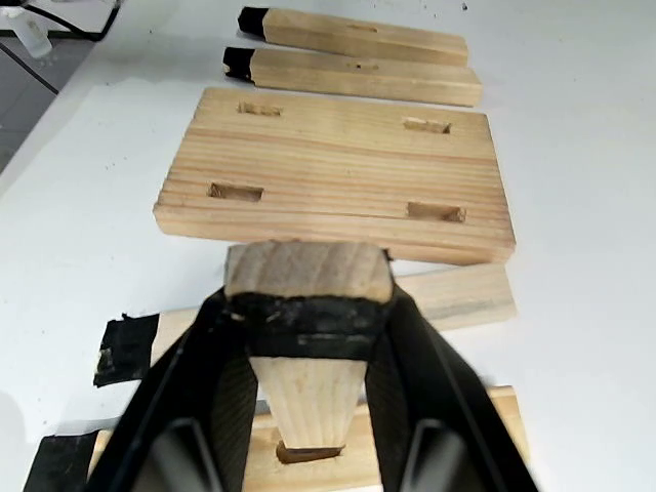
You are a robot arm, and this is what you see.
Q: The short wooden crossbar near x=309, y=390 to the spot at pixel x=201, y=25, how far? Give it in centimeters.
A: 42.8
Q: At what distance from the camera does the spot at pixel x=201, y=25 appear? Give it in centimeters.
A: 35.4
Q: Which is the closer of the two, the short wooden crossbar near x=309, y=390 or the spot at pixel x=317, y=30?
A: short wooden crossbar near x=309, y=390
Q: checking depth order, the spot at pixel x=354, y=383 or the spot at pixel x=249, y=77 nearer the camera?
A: spot at pixel x=354, y=383
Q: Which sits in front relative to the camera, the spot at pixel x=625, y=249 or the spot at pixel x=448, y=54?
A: spot at pixel x=625, y=249
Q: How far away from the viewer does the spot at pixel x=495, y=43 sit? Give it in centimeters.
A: 35.2
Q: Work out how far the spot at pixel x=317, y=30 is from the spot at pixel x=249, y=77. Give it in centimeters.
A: 9.3
